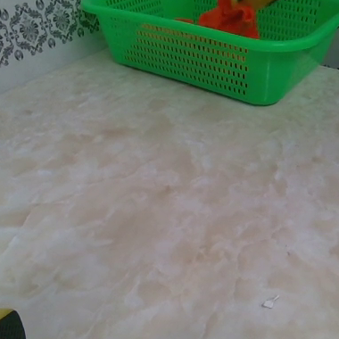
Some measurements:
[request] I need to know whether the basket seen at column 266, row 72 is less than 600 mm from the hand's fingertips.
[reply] yes
